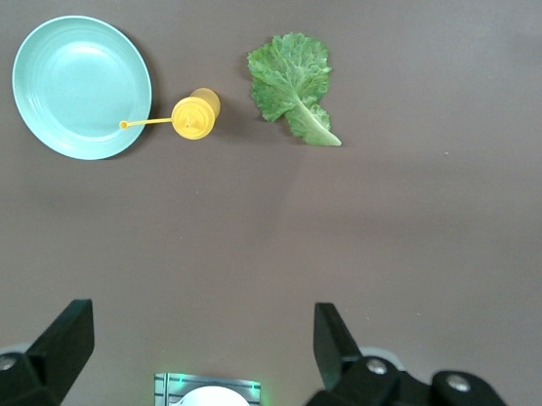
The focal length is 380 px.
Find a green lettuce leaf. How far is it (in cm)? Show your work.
Location: (289, 68)
Edge pixels: (285, 35), (299, 136)
Size in pixels = √((299 − 285)² + (136 − 35)²) = 102 px
Actual size ≈ 14.1 cm
Depth = focal length × actual size ÷ size in pixels = 380 × 14.1 ÷ 102 = 52.5 cm
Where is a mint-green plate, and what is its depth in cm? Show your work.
Location: (80, 76)
Edge pixels: (82, 17), (82, 158)
Size in pixels = 158 − 17 = 141 px
Actual size ≈ 19.7 cm
Depth = focal length × actual size ÷ size in pixels = 380 × 19.7 ÷ 141 = 53.1 cm
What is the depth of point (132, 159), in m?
0.581
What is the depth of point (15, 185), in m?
0.601
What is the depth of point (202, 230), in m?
0.611
